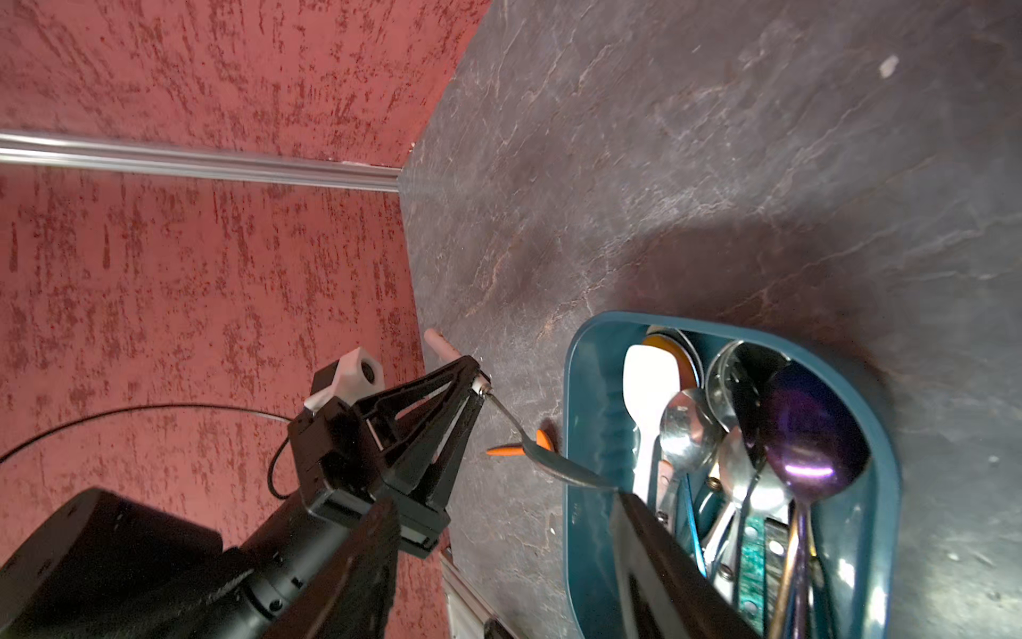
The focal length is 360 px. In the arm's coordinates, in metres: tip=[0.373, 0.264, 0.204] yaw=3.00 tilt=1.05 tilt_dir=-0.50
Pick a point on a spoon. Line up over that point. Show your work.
Spoon: at (810, 437)
Going straight down, the gripper lands at: (771, 401)
Gap right in the image ≈ 0.017 m
Gap up in the image ≈ -0.009 m
Image right, in the arm's axes = (cos(yaw), sin(yaw)) = (cos(3.00), sin(3.00)) = (-0.990, 0.141)
Image up, in the arm's axes = (-sin(yaw), cos(yaw)) = (-0.141, -0.990)
Move = gap right × image right + gap up × image up = 0.017 × (-0.990, 0.141) + (-0.009) × (-0.141, -0.990) = (-0.016, 0.011) m
Goal = tip + move = (0.373, 0.264) + (-0.016, 0.011) = (0.357, 0.275) m
Distance to move = √((-0.016)² + 0.011²) = 0.019 m
Lined up already (within 0.02 m)? 0.019 < 0.02, so yes
